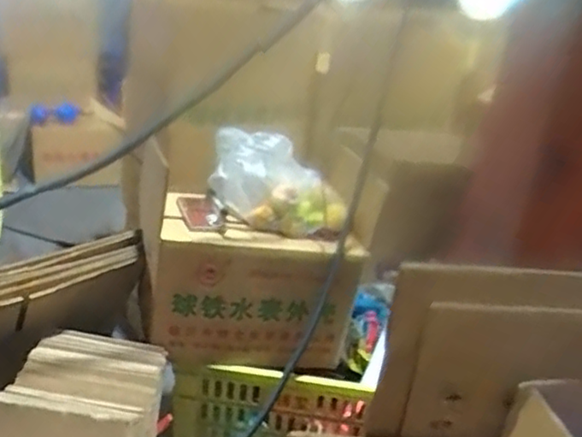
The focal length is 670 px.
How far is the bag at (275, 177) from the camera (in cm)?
143.5
